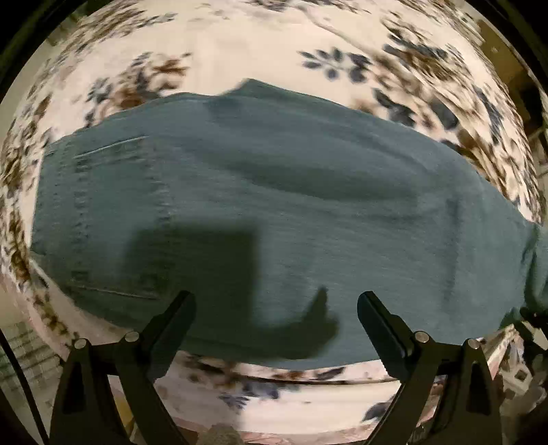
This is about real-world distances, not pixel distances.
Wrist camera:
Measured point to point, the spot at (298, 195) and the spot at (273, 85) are 0.105 metres apart.
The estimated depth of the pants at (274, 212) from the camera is 0.151 metres.
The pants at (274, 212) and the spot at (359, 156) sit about 0.082 metres from each other.
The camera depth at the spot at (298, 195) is 0.152 metres.
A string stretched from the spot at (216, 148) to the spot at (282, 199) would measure 0.064 metres.
